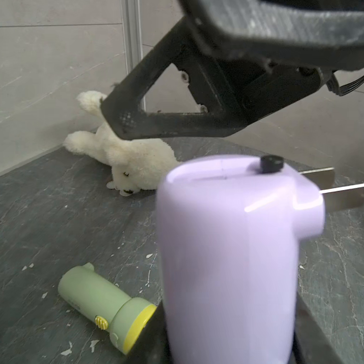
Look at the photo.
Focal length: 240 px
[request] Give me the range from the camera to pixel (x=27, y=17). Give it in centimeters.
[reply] About 51.3 cm from the camera.
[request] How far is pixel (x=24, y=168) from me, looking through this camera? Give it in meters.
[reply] 0.544 m.
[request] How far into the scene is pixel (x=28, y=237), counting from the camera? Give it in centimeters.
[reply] About 40.9 cm.
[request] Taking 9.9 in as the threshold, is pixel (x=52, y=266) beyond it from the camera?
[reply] Yes
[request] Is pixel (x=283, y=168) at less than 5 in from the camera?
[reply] Yes
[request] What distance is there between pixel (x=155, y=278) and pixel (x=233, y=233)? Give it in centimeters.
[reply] Around 31.3 cm, point to point.
